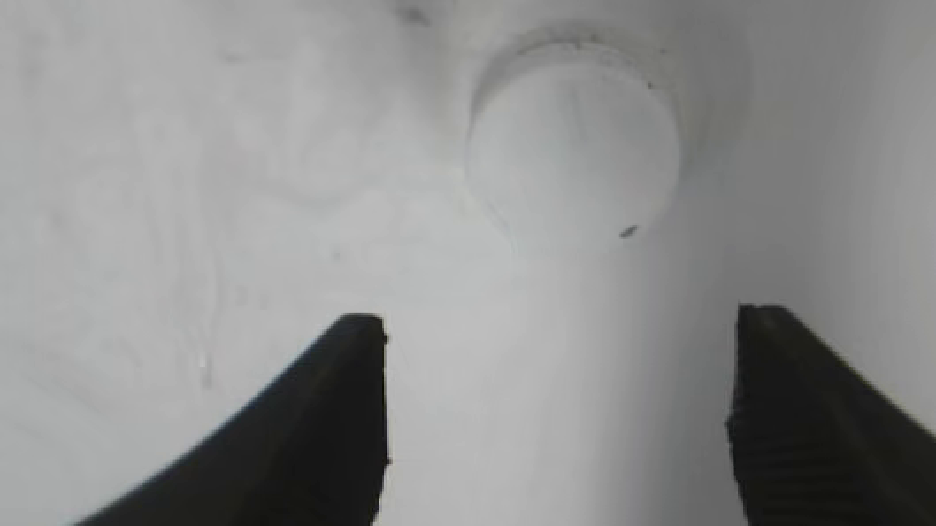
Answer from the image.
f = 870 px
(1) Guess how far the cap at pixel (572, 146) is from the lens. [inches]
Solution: About 6.3 inches
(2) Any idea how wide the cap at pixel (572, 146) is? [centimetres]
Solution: About 3.9 centimetres
